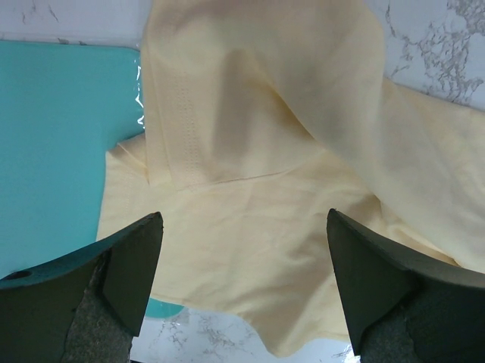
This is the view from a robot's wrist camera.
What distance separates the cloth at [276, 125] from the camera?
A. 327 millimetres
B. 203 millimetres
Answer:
B
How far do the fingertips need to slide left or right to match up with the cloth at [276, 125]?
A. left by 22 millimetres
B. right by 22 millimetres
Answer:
B
